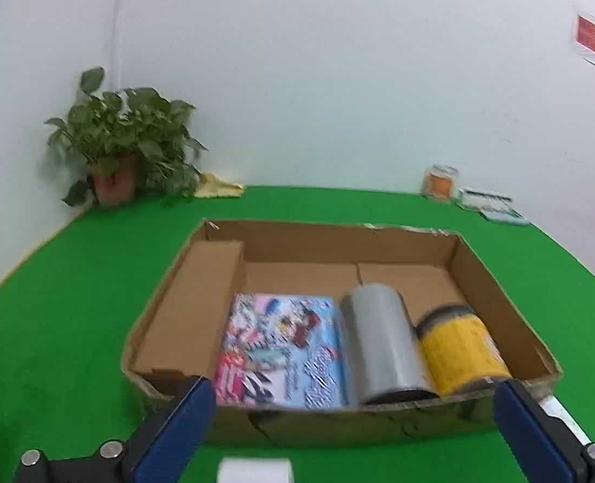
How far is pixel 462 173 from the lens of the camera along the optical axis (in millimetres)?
926

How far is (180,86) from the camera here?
0.846 meters

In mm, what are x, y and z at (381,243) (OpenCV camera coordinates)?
(139, 3, 544)

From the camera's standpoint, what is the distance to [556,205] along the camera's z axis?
94.4 cm

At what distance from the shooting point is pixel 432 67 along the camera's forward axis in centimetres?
79.5

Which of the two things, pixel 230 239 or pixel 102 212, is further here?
pixel 102 212

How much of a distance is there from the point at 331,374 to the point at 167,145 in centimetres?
73.3

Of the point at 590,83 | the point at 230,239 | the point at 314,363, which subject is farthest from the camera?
the point at 590,83

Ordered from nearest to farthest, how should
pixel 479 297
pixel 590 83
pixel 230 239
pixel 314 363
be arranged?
pixel 314 363
pixel 479 297
pixel 230 239
pixel 590 83

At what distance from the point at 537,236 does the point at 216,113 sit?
94.3 cm

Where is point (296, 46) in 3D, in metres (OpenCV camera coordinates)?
(-0.022, -0.525, 0.794)

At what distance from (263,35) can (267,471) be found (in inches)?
36.63

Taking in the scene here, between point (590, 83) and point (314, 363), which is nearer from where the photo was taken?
point (314, 363)

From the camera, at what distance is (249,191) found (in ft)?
2.978

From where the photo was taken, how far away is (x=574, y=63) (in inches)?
27.91

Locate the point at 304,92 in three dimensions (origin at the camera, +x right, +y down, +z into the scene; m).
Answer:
(0.006, -0.407, 0.853)

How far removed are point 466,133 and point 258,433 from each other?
954mm

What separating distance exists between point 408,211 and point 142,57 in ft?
2.896

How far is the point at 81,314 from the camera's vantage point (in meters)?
0.428

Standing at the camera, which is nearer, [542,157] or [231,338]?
[231,338]

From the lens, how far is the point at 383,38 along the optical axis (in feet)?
2.526

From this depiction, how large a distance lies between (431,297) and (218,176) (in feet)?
2.332

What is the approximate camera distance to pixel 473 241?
684 millimetres
